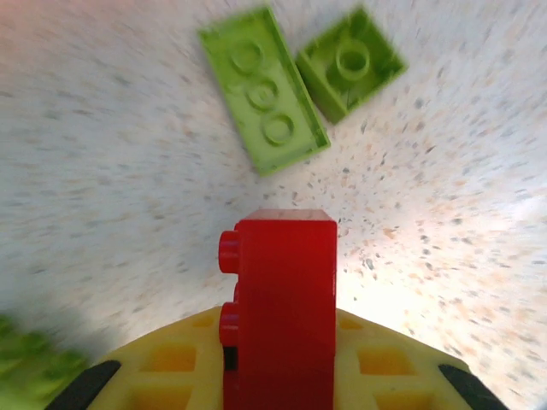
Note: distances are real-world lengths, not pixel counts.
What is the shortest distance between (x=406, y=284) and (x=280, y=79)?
0.350ft

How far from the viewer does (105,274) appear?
0.14 metres

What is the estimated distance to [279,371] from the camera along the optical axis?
68 millimetres

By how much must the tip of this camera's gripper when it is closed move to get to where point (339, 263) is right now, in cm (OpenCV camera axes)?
(2.8, -0.8, 5.6)

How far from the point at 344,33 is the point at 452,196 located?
88 mm

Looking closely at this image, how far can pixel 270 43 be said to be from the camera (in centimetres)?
13.5

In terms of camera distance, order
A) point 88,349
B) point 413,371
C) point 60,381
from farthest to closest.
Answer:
1. point 88,349
2. point 60,381
3. point 413,371

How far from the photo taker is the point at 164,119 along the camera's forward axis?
142 millimetres

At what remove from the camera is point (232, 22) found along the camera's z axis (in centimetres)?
13.3

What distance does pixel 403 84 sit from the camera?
152 mm

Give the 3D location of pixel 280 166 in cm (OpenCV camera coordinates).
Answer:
(0.3, -1.6, 13.6)

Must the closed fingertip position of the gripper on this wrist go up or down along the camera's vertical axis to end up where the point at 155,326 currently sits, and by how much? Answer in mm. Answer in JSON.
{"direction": "down", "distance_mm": 18}

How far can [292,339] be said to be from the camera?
67 millimetres

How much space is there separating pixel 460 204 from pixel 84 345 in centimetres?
17.8

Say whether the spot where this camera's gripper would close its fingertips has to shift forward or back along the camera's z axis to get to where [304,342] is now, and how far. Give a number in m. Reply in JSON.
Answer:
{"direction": "back", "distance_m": 0.026}

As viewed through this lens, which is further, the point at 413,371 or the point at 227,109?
the point at 227,109

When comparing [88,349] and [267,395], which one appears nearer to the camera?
[267,395]

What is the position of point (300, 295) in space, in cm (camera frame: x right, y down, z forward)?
(0.5, 1.8, 6.6)

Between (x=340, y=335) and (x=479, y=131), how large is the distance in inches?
5.24

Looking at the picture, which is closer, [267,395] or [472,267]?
[267,395]

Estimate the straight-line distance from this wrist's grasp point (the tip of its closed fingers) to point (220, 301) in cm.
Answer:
5.8

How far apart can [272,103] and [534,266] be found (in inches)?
5.75

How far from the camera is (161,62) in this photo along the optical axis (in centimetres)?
14.2

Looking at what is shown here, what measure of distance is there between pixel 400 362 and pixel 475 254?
11.1 centimetres

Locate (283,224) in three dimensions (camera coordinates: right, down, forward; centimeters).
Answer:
(0.2, 0.4, 6.6)

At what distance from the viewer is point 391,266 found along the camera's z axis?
0.15 meters

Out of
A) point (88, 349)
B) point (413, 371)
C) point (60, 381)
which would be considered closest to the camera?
point (413, 371)
